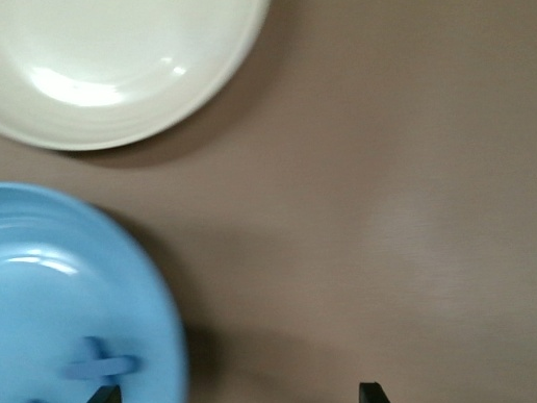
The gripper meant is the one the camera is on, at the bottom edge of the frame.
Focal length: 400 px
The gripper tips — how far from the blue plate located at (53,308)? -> 129mm
